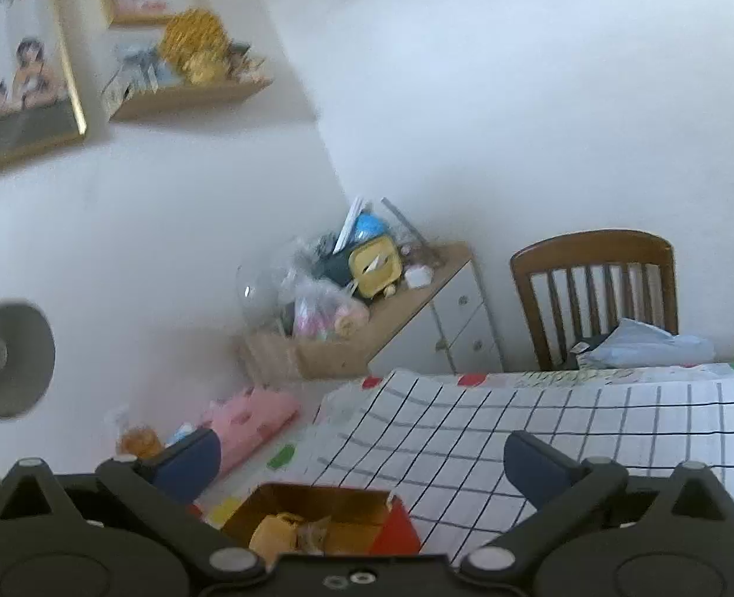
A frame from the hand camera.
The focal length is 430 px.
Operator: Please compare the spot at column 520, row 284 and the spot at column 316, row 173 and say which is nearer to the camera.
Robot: spot at column 520, row 284
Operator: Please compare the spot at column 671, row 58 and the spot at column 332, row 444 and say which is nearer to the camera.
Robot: spot at column 332, row 444
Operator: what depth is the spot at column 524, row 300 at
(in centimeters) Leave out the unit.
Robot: 114.9
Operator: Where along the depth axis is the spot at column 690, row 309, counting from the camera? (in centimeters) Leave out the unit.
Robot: 95.0
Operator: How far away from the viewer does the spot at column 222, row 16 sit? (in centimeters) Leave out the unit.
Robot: 108.8
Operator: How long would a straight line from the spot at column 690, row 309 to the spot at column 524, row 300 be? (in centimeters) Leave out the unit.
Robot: 48.3
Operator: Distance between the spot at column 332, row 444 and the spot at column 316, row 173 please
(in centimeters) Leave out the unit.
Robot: 95.0
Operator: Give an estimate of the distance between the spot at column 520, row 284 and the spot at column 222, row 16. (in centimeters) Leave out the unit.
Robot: 119.0
